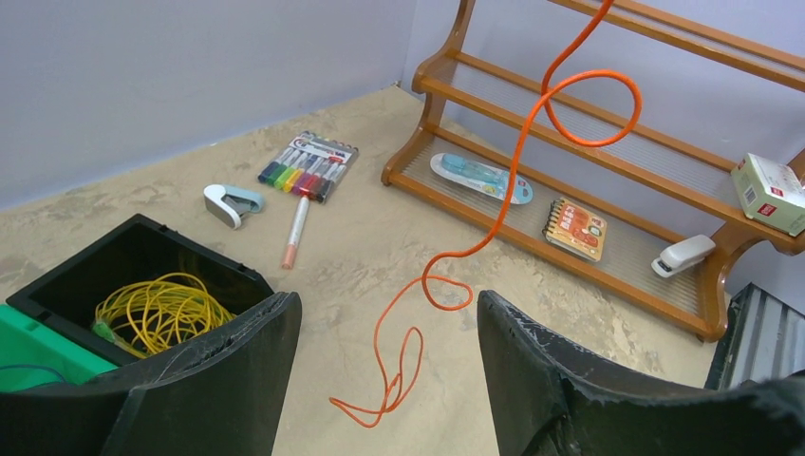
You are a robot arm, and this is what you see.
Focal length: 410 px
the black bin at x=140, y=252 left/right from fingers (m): left by 0.26
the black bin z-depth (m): 0.40
